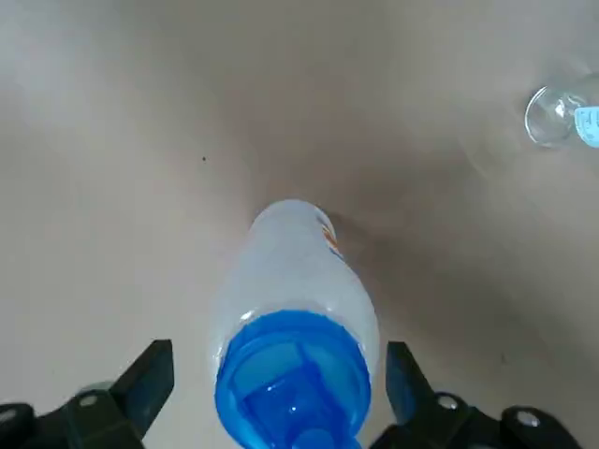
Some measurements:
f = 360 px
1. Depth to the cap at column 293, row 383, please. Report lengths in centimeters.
approximately 11.3 centimeters
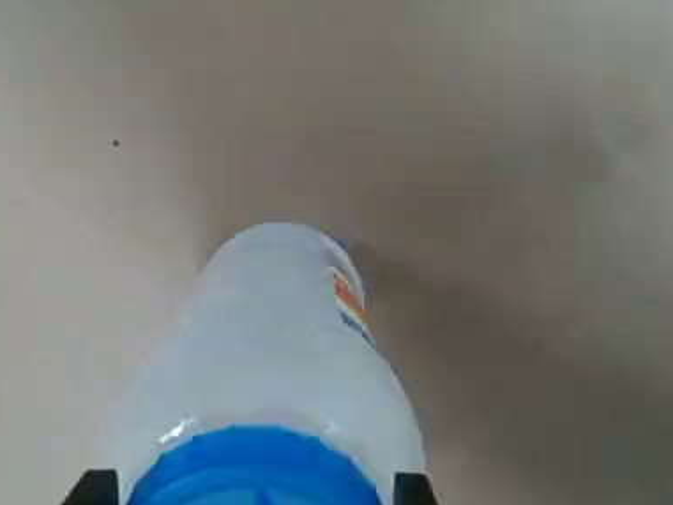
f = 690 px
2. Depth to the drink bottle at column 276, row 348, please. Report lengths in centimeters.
approximately 16.0 centimeters
